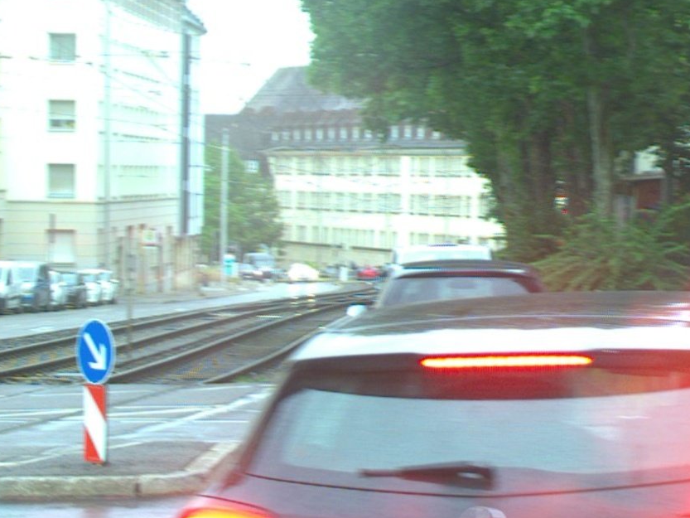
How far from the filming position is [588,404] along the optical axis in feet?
19.2

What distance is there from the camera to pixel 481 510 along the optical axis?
584 cm

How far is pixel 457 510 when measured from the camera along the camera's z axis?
227 inches

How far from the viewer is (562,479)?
5811mm

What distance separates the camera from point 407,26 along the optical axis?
218 feet
